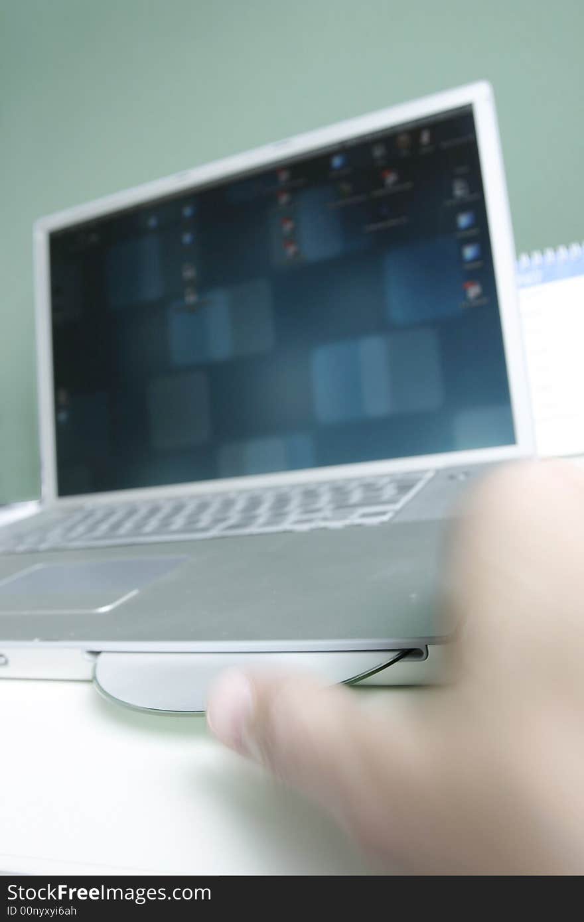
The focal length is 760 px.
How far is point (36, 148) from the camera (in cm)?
74.2
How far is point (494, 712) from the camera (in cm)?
19.8
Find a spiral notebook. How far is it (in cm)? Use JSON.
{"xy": [555, 345], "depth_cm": 51.7}
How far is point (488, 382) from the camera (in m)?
0.487
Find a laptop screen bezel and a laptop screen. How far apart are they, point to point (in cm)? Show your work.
Laptop screen bezel: pixel (269, 160), depth ≈ 54.0 cm
Laptop screen: pixel (283, 317), depth ≈ 53.7 cm
Gap across the image ≈ 11.3 cm
Depth gap = 54.0 − 53.7 = 0.3 cm
Total distance = √(gap across the image² + depth gap²) = √(11.3² + 0.3²) = 11.3 cm
